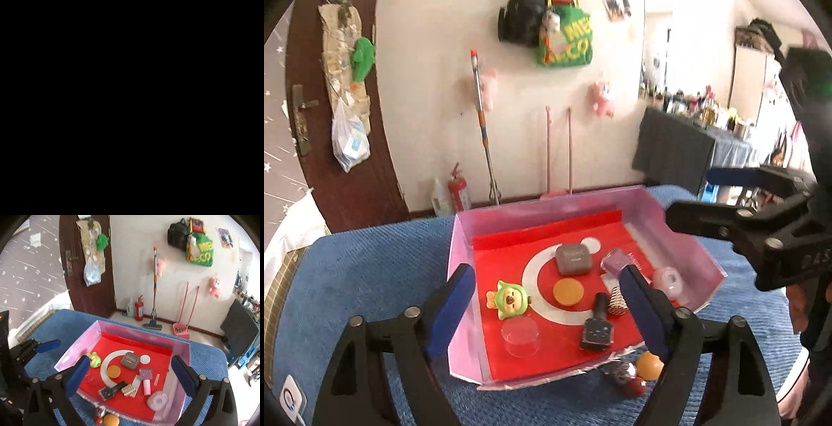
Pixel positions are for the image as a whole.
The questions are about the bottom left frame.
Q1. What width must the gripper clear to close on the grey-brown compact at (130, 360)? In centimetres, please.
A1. Just about 4.7 cm.

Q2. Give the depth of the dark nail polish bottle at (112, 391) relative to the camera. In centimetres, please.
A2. The camera is 20.3 cm from the dark nail polish bottle at (112, 391).

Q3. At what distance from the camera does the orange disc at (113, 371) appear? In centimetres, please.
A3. Looks like 24.8 cm.

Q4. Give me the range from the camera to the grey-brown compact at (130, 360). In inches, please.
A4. Roughly 10.7 in.

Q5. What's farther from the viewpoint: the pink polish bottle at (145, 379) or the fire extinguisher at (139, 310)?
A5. The fire extinguisher lies farther out.

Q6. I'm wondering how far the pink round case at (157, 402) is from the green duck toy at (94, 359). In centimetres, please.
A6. I get 20.0 cm.

